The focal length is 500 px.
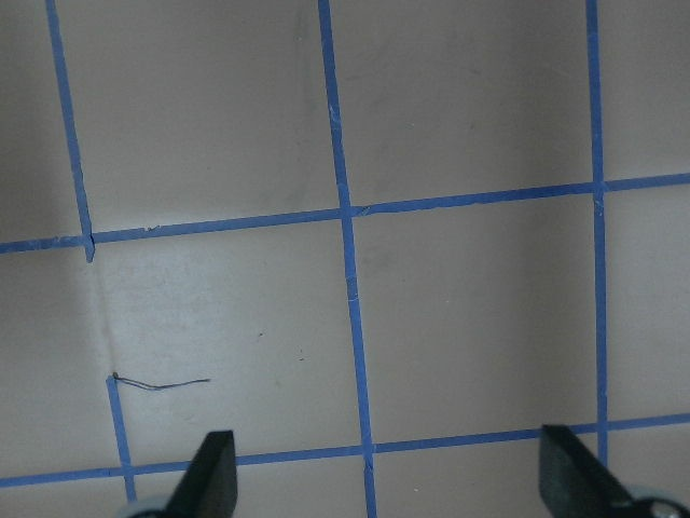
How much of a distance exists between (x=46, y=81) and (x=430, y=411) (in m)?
0.479

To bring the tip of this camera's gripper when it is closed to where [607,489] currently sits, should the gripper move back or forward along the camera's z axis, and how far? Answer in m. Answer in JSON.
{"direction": "back", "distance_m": 0.049}

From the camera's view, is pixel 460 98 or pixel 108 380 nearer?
pixel 460 98

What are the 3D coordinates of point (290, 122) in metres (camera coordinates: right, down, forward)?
(-0.052, -0.125, 0.461)

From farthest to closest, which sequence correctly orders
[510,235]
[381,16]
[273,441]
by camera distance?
1. [273,441]
2. [510,235]
3. [381,16]

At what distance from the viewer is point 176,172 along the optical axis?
467 mm

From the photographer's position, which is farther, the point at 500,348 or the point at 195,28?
the point at 500,348

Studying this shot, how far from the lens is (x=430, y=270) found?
482 millimetres

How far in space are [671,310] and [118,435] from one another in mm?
563

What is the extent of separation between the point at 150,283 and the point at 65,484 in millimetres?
234

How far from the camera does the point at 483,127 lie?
0.462 meters

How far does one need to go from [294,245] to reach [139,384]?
209 millimetres

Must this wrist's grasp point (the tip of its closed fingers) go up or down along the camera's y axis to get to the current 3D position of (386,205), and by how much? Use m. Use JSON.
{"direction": "up", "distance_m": 0.108}

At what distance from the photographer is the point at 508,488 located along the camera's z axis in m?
0.516

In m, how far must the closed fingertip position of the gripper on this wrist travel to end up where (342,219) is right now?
0.329

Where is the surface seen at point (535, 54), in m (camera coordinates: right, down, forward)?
(0.170, -0.185, 0.452)

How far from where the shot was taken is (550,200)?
0.472 meters

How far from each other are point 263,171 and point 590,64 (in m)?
0.313

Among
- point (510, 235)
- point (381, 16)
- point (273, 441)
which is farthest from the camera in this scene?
point (273, 441)

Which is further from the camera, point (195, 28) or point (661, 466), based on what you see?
point (661, 466)

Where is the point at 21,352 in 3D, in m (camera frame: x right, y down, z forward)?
(-0.322, 0.092, 0.493)

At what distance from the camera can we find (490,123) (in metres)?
0.462

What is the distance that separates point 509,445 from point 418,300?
178mm

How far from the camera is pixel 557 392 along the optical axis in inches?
19.72

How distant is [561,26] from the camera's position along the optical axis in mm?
449

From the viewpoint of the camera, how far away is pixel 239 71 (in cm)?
45.4

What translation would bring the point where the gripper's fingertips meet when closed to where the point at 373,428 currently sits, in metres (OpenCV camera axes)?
(0.015, 0.114, 0.346)
